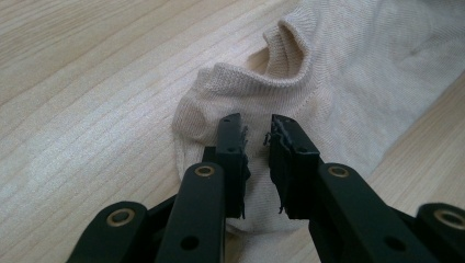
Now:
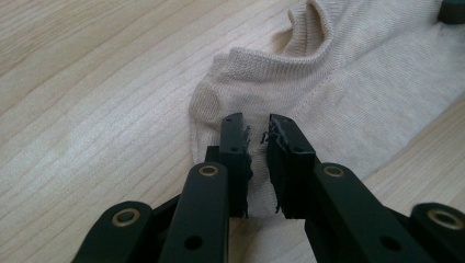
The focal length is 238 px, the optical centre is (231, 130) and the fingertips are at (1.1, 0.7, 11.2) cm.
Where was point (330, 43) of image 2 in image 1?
[311, 58]
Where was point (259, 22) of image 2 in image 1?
[234, 41]
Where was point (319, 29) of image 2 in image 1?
[296, 47]
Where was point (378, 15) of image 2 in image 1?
[353, 26]
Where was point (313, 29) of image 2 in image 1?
[290, 48]
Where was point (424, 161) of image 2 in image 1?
[395, 174]
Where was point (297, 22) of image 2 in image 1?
[273, 44]
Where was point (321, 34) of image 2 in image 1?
[299, 52]
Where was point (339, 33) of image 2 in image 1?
[318, 46]
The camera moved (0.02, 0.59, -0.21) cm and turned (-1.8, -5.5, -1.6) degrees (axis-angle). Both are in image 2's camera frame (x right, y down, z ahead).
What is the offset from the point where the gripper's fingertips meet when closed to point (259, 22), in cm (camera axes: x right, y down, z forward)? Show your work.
Same point in image 1: (234, 41)
Lens distortion: small
Corrected for the turn = (234, 41) rotated by (1.8, 5.5, 1.6) degrees = (260, 32)
Disparity in y = 32 - 22 = 10 px
Pixels from centre = 32 - 130 = -98 px
Depth = (focal length · move down - pixels from centre · move ahead) / disparity = (238 · 0.59 - (-98) · (-0.21)) / 10 = (140.42 - 20.58) / 10 = 119.84 / 10 = 12.0 cm
Right of the camera = (x - centre x) · depth / focal length = (259 - 231) · 12.0 / 238 = 1.4 cm
Down from the camera = (y - centre y) · depth / focal length = (22 - 130) · 12.0 / 238 = -5.4 cm
Offset = (right, down, depth) - fingertips = (1.4, -5.4, 12.0) - (1.1, 0.7, 11.2) = (0.3, -6.1, 0.8) cm
Between the fingers? no
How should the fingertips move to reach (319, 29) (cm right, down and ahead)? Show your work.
Same point in image 1: (296, 47)
Lens distortion: small
Corrected for the turn = (296, 47) rotated by (1.8, 5.5, 1.6) degrees = (325, 38)
Disparity in y = 38 - 29 = 9 px, too small to triangulate
Estimated depth ≈ 10.4 cm
Right of the camera = (x - centre x) · depth / focal length = (319 - 231) · 10.4 / 238 = 3.8 cm
Down from the camera = (y - centre y) · depth / focal length = (29 - 130) · 10.4 / 238 = -4.4 cm
Offset = (right, down, depth) - fingertips = (3.8, -4.4, 10.4) - (1.1, 0.7, 11.2) = (2.7, -5.1, -0.8) cm
Between the fingers? no
